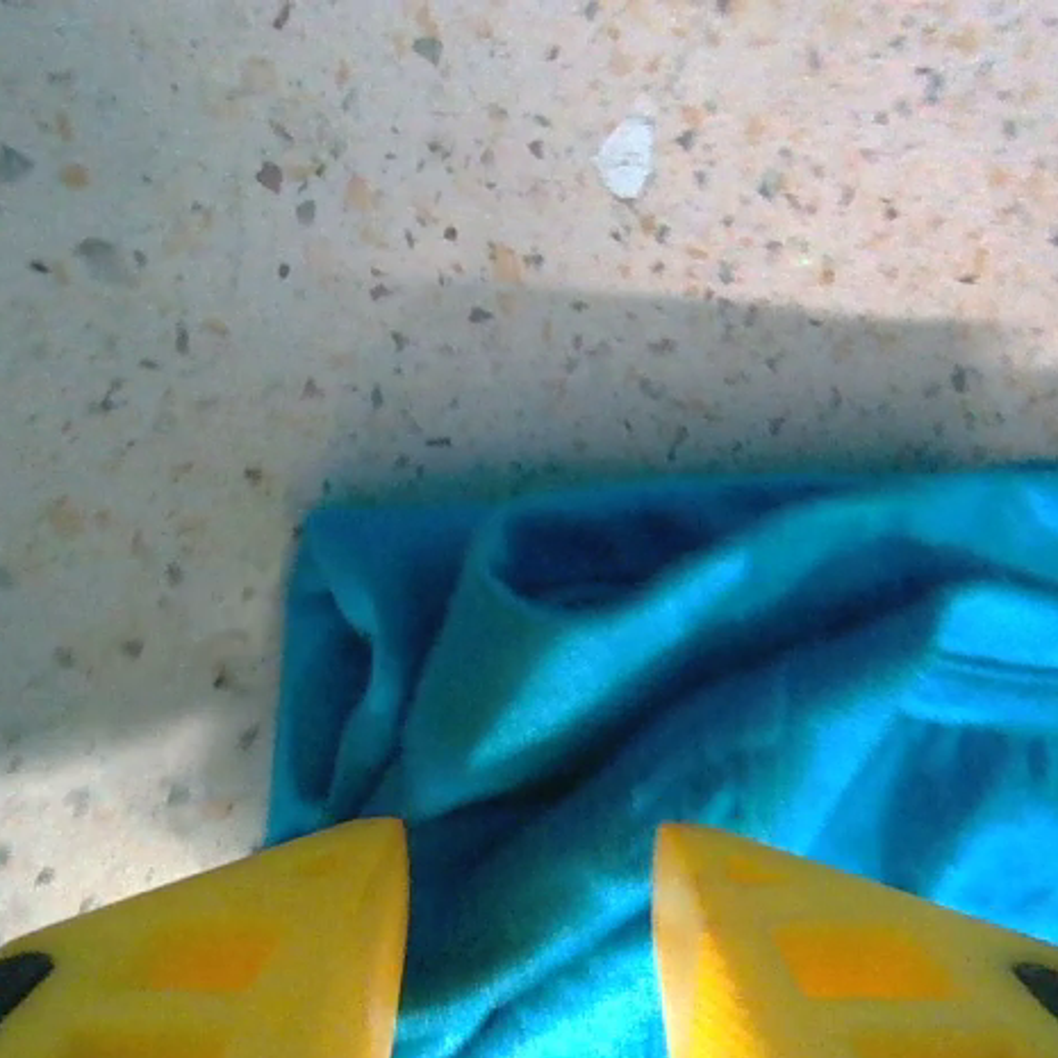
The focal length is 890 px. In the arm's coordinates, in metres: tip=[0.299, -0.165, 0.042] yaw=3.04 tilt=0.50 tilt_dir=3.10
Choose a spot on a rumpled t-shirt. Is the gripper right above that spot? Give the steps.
Rumpled t-shirt: at (790, 660)
Where the gripper would land: (521, 860)
Error right in the picture: about 0.037 m
Error up in the picture: about 0.014 m
Picture right, in the arm's axes = (cos(yaw), sin(yaw)) = (cos(3.04), sin(3.04)) = (-0.995, 0.101)
Picture up, in the arm's axes = (-sin(yaw), cos(yaw)) = (-0.101, -0.995)
Move = error right * picture right + error up * picture up = 0.037 * (-0.995, 0.101) + 0.014 * (-0.101, -0.995) = (-0.038, -0.010) m
Goal = tip + move = (0.299, -0.165) + (-0.038, -0.010) = (0.261, -0.175) m
Length of the move = sqrt((-0.038)^2 + (-0.010)^2) = 0.039 m
Lined up (within 0.02 m)? 0.039 >= 0.02, so no
